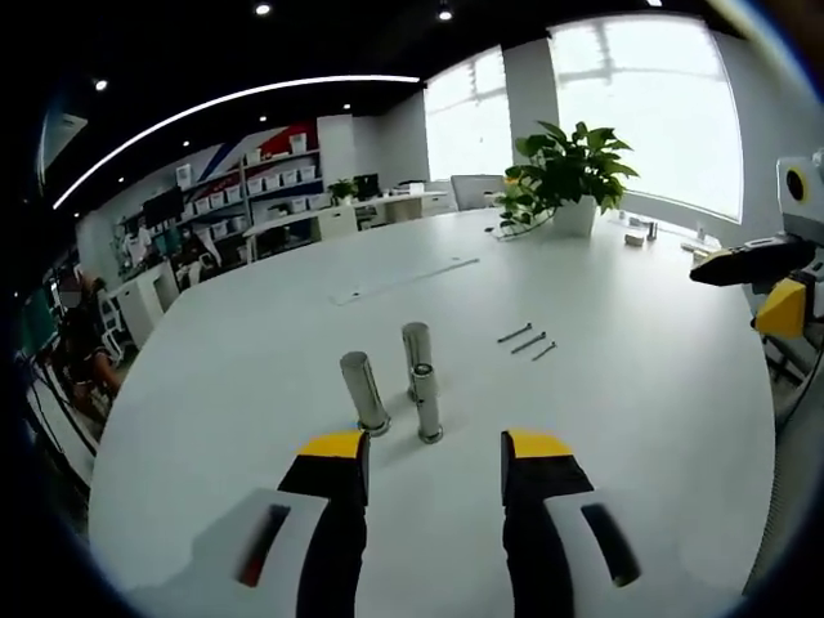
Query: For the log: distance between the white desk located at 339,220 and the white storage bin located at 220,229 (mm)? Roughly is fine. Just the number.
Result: 3056
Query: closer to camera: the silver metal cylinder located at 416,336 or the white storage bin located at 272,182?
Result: silver metal cylinder
